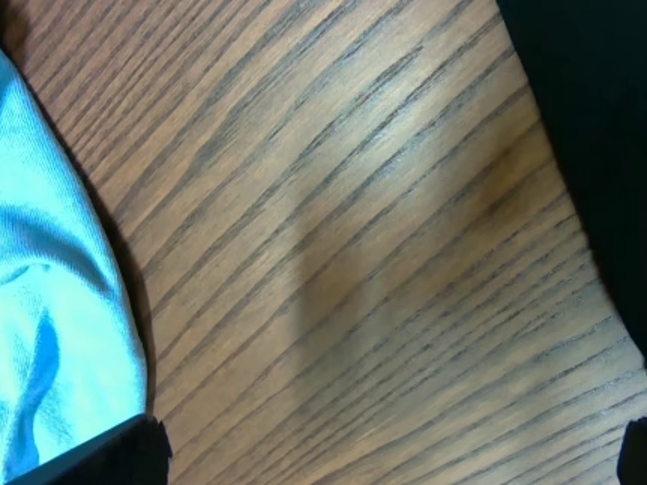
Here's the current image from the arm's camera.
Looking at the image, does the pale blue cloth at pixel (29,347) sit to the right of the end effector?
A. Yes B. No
B. No

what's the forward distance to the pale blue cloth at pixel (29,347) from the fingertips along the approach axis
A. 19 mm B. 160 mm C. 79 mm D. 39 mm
C. 79 mm

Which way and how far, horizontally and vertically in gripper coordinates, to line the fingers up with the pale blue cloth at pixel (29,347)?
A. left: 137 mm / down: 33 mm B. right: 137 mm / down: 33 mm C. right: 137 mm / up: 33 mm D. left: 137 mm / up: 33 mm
A. left: 137 mm / down: 33 mm

